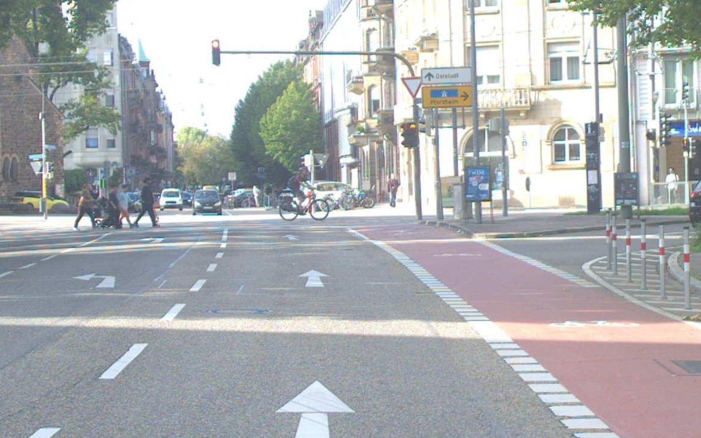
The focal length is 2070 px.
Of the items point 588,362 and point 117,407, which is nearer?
point 117,407

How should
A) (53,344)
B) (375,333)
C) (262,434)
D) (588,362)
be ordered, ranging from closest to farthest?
1. (262,434)
2. (588,362)
3. (53,344)
4. (375,333)

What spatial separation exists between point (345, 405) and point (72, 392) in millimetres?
2028

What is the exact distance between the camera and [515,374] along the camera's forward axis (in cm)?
1565

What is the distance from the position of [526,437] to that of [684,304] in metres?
12.5

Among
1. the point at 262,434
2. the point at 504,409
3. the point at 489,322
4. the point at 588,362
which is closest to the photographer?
the point at 262,434

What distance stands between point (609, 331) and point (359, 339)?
2703mm

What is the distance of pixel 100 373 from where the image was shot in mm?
15915

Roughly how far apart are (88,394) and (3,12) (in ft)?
159

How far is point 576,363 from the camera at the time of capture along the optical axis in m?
16.6

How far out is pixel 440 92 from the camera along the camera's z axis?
59.8 metres

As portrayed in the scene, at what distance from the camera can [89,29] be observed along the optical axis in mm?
67494

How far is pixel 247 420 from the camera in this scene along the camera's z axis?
12.9m

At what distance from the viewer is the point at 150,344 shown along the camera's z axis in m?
18.2

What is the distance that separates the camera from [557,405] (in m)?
13.7

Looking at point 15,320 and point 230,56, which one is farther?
point 230,56

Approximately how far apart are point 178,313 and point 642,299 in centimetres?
616

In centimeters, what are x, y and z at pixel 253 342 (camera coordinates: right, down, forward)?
(-86, 110, 1849)

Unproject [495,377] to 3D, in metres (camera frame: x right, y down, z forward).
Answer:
(1.09, 1.19, 15.60)

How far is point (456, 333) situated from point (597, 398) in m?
5.58

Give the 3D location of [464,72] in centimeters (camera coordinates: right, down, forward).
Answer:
(331, -423, 6011)

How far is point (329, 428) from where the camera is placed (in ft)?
40.7
